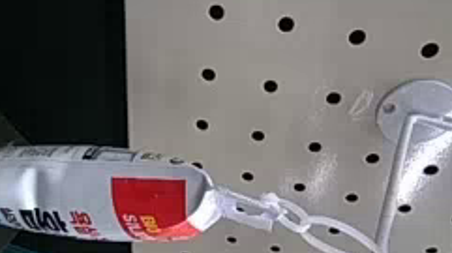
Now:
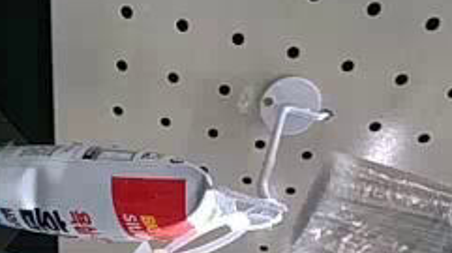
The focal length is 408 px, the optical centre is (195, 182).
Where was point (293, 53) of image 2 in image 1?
[430, 51]
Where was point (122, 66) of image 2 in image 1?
[209, 75]
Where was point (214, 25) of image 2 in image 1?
[328, 24]
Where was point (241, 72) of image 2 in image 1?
[357, 77]
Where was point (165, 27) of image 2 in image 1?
[264, 28]
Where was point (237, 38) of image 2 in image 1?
[356, 36]
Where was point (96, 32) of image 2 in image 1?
[179, 38]
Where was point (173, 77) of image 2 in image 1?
[270, 86]
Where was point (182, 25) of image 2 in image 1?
[286, 24]
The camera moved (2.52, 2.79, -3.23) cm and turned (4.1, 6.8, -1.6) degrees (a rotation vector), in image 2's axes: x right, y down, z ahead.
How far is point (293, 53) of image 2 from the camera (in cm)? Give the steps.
Same point in image 1: (430, 51)
Lens distortion: small
Without the rotation = (430, 51) rotated by (-4.1, -6.8, 1.6) degrees = (369, 94)
Shift in x = 369 - 293 = 76 px
Pixels from centre = 369 - 195 = 174 px
Depth = (focal length · move right - pixels from centre · move ahead) / shift = (408 · 2.52 - 174 · (-3.23)) / 76 = (1028.16 - (-562.02)) / 76 = 1590.18 / 76 = 20.9 cm
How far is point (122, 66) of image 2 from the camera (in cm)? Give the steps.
Same point in image 1: (209, 75)
Lens distortion: small
Without the rotation = (209, 75) rotated by (-4.1, -6.8, 1.6) degrees = (163, 105)
Shift in x = 163 - 122 = 41 px
Pixels from centre = 163 - 195 = -32 px
Depth = (focal length · move right - pixels from centre · move ahead) / shift = (408 · 2.52 - (-32) · (-3.23)) / 41 = (1028.16 - 103.36) / 41 = 924.8 / 41 = 22.6 cm
